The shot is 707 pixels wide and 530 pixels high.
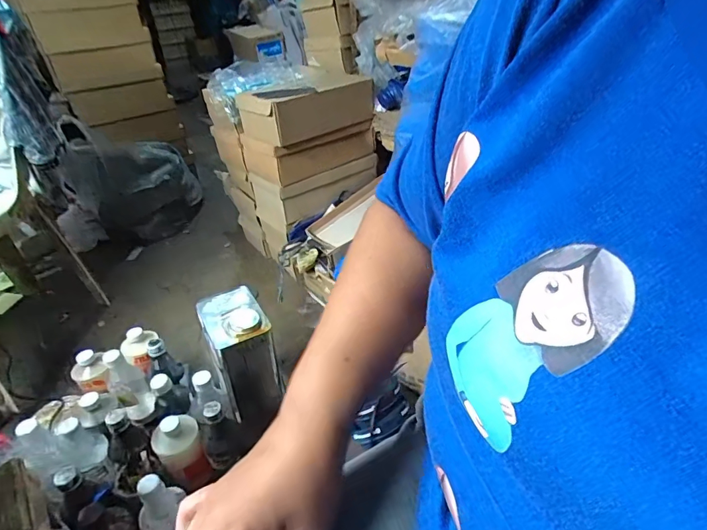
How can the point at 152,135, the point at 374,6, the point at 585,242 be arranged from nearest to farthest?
the point at 585,242 < the point at 374,6 < the point at 152,135

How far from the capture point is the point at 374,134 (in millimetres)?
1152

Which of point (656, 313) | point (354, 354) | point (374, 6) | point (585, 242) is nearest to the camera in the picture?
point (656, 313)

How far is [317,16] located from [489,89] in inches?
43.79

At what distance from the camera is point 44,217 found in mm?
1020

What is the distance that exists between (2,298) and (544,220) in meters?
1.545

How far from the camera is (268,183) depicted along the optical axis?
3.680 ft

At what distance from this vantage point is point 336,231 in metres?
1.116

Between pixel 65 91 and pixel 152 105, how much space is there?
0.924ft

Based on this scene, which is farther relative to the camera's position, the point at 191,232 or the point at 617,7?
the point at 191,232

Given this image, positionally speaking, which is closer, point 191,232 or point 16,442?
point 16,442

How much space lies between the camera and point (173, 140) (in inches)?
69.09

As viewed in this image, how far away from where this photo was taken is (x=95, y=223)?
1.473 m

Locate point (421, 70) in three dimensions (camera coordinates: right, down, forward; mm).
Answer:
(117, -336, 736)

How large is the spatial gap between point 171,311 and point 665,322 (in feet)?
4.015

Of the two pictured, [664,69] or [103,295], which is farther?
[103,295]

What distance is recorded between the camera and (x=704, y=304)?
0.128 metres

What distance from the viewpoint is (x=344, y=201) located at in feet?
3.865

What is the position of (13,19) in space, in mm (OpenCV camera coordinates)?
(-677, -489, 847)

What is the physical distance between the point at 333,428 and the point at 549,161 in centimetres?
20.0

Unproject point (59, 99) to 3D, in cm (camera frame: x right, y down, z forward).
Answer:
(-98.2, -55.2, 142.1)

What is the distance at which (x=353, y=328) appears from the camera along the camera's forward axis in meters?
0.299

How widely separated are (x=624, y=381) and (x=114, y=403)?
0.824 meters
